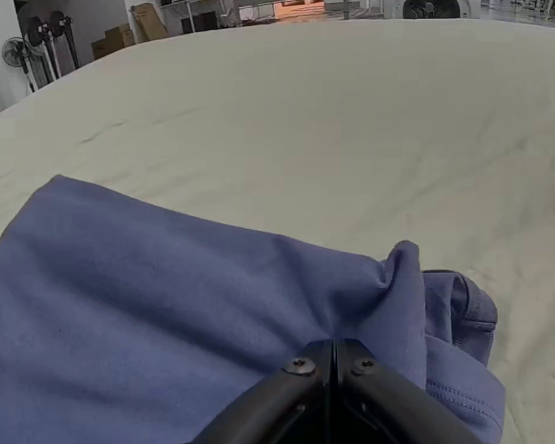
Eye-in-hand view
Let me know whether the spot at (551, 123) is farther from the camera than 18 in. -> No.
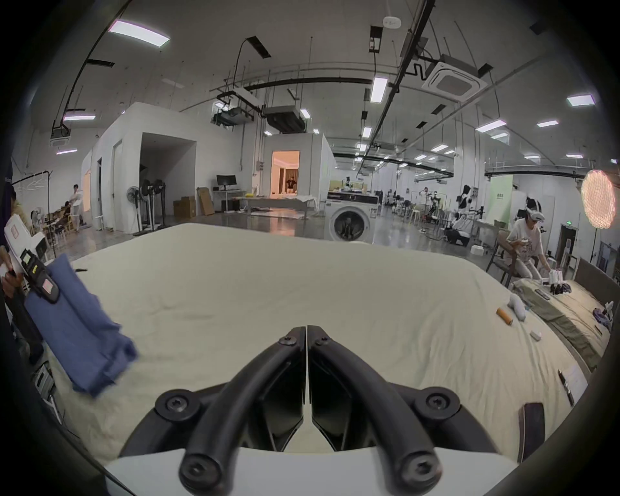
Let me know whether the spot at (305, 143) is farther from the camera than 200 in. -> Yes.
